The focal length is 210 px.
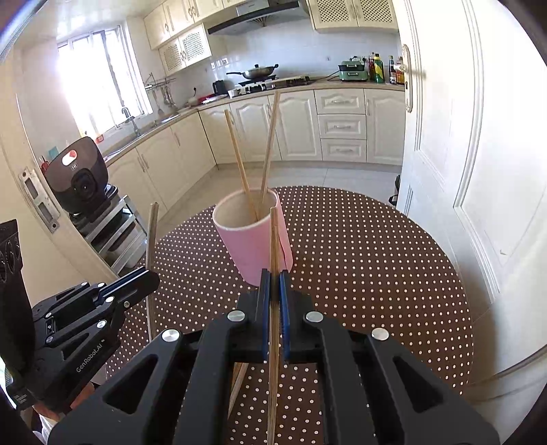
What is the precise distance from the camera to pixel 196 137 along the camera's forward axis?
75.45 inches

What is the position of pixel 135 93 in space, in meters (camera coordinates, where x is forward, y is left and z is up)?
(1.663, 1.553, 1.455)

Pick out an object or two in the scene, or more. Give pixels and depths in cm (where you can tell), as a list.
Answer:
- chopstick [274,239]
- dark appliance [80,174]
- dotted round table [358,256]: 28.3 cm
- pink cup [254,239]: 21.9 cm
- white door [478,154]

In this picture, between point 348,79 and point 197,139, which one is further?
point 197,139

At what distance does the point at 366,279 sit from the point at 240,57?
97.27 inches

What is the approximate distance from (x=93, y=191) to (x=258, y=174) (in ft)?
5.086

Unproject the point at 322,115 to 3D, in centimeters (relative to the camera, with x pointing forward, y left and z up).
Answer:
(153.5, -39.8, 88.3)

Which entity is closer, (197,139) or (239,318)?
(239,318)

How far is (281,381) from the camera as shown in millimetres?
181

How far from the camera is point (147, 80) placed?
1667 millimetres

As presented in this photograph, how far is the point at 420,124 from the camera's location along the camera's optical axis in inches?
19.49

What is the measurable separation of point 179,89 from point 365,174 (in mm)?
2401

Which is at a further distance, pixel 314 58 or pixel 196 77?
pixel 196 77

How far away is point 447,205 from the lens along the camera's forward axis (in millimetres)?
386

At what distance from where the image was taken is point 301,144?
5.890 feet

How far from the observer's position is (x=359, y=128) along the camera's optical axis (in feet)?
4.907

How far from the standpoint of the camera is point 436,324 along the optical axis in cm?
17.7

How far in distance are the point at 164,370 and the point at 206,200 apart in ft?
6.290
